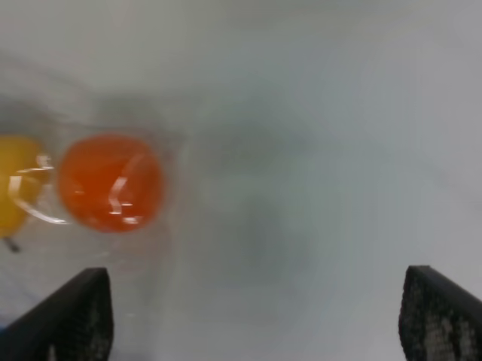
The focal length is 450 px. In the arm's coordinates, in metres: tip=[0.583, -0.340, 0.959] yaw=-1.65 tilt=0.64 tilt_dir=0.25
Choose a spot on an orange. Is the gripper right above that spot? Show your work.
Orange: at (111, 182)
Going straight down, the gripper lands at: (320, 285)
Offset right in the image ≈ -0.141 m
Offset up in the image ≈ 0.075 m
Image right, in the arm's axes = (cos(yaw), sin(yaw)) = (cos(-1.65), sin(-1.65)) = (-0.079, -0.997)
Image up, in the arm's axes = (-sin(yaw), cos(yaw)) = (0.997, -0.079)
Move = offset right * image right + offset up * image up = -0.141 * (-0.079, -0.997) + 0.075 * (0.997, -0.079) = (0.086, 0.135) m
New position = tip + move = (0.583, -0.340) + (0.086, 0.135) = (0.669, -0.205) m
Length of the move = sqrt(0.086^2 + 0.135^2) = 0.160 m
Lined up (within 0.02 m)? 0.160 >= 0.02, so no
